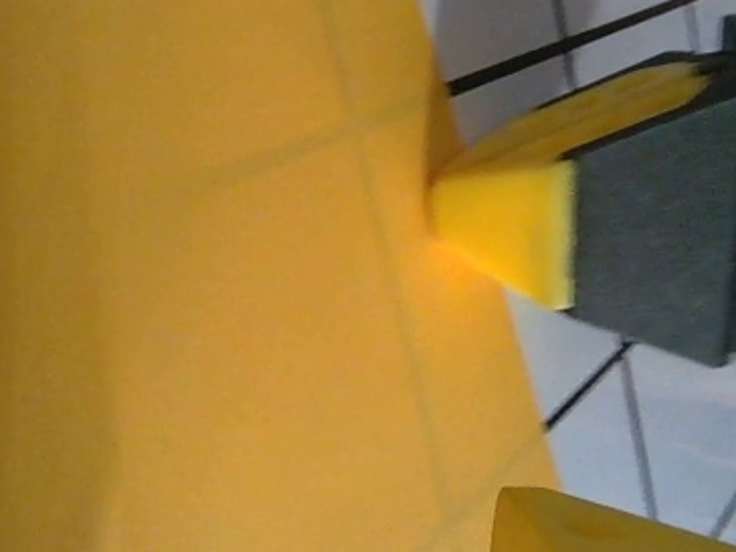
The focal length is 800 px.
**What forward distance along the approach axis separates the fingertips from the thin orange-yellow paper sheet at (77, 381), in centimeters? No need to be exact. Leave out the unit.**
4

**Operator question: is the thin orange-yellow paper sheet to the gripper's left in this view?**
Yes.

